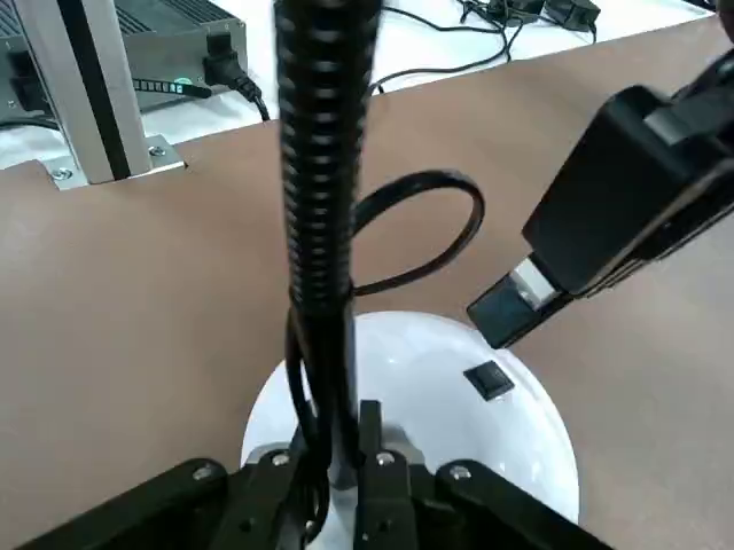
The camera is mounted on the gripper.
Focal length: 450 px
1. 12 centimeters — is the switch at (490, 382) closer than that to the camera? (yes/no)
No.
2. Out of point (639, 131) and point (30, 251), which one is the farther away?
Point (30, 251).
3. Which object has the greater depth, point (186, 47) or point (680, 221)?
Point (186, 47).
